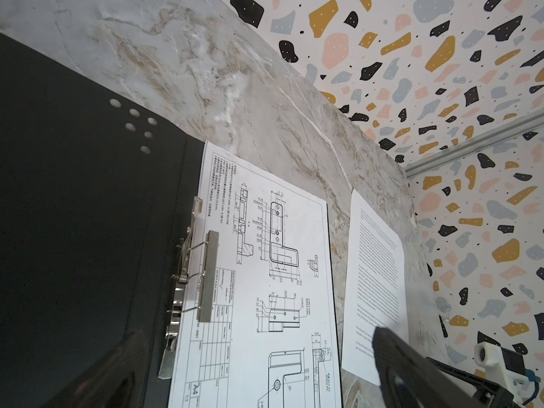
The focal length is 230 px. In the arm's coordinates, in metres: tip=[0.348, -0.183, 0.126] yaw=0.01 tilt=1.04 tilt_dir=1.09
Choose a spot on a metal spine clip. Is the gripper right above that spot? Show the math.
Metal spine clip: pixel (182, 278)
Spot straight below the gripper: (167, 334)
Offset right in the picture ≈ 0.004 m
Offset up in the picture ≈ 0.038 m
Picture right, in the arm's axes = (cos(yaw), sin(yaw)) = (cos(0.01), sin(0.01)) = (1.000, 0.010)
Picture up, in the arm's axes = (-sin(yaw), cos(yaw)) = (-0.010, 1.000)
Move = offset right × picture right + offset up × picture up = 0.004 × (1.000, 0.010) + 0.038 × (-0.010, 1.000) = (0.004, 0.038) m
Target = tip + move = (0.348, -0.183) + (0.004, 0.038) = (0.352, -0.145) m
Distance to move = √(0.004² + 0.038²) = 0.038 m
Lined up (within 0.02 m)? 0.038 ≥ 0.02, so no
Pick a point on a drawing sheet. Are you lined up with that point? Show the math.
Drawing sheet: pixel (259, 357)
Spot straight below the gripper: (167, 334)
Offset right in the picture ≈ 0.092 m
Offset up in the picture ≈ -0.023 m
Picture right, in the arm's axes = (cos(yaw), sin(yaw)) = (cos(0.01), sin(0.01)) = (1.000, 0.010)
Picture up, in the arm's axes = (-sin(yaw), cos(yaw)) = (-0.010, 1.000)
Move = offset right × picture right + offset up × picture up = 0.092 × (1.000, 0.010) + (-0.023) × (-0.010, 1.000) = (0.092, -0.022) m
Target = tip + move = (0.348, -0.183) + (0.092, -0.022) = (0.440, -0.205) m
Distance to move = √(0.092² + (-0.022)²) = 0.095 m
Lined up (within 0.02 m)? 0.095 ≥ 0.02, so no
